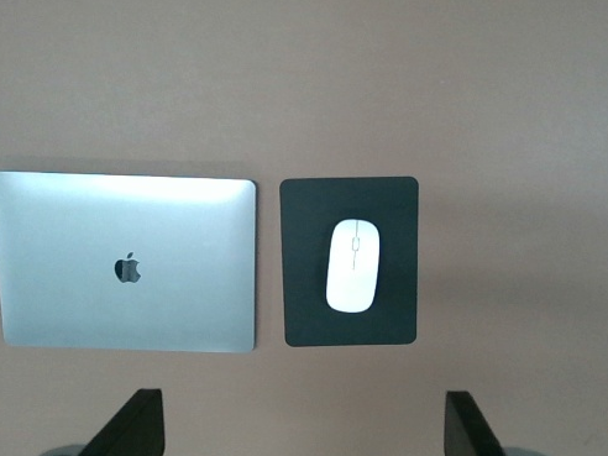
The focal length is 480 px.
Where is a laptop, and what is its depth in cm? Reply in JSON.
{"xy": [114, 261], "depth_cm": 56.4}
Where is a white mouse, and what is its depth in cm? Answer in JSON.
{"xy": [352, 267], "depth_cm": 55.8}
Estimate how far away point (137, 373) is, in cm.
59.6
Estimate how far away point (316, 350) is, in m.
0.60
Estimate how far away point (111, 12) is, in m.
0.53
